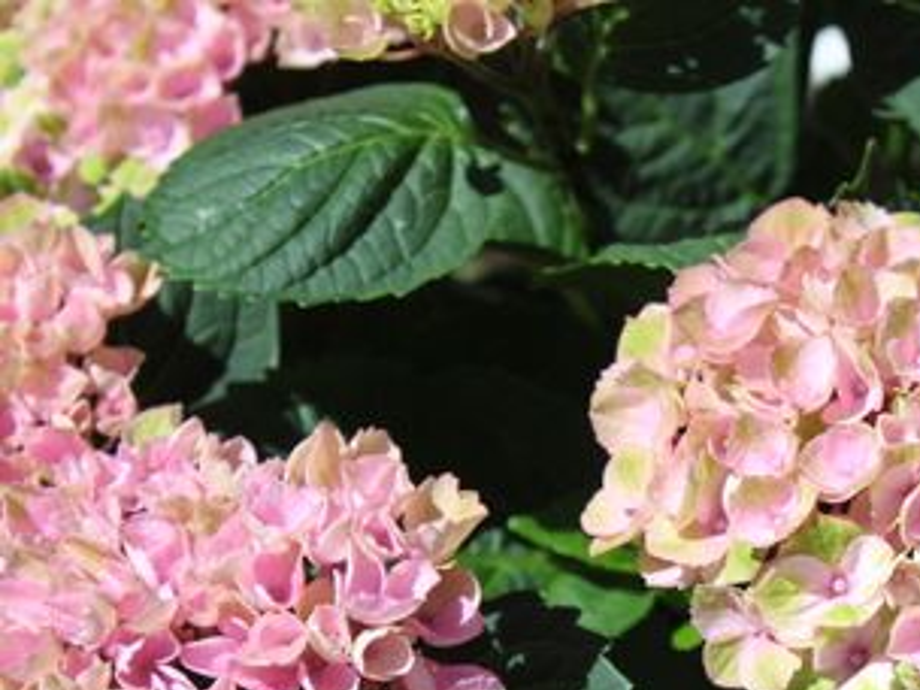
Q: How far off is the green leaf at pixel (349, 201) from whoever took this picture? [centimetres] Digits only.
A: 93.2
